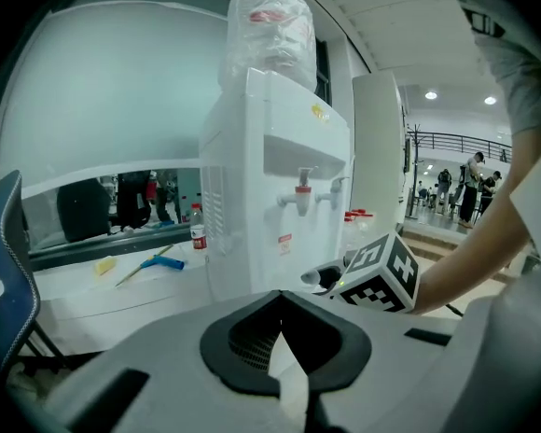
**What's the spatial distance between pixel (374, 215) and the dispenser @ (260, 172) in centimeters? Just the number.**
119.7

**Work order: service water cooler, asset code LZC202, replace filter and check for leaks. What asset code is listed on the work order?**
Asset code LZC202

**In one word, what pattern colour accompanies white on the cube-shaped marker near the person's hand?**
Black

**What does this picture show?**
A wide-angle indoor view shows a white water dispenser beside a window ledge, with a person's arm and a black-and-white marker cube at the right and people standing in the background.

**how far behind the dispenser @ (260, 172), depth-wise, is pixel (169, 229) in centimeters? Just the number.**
59.1

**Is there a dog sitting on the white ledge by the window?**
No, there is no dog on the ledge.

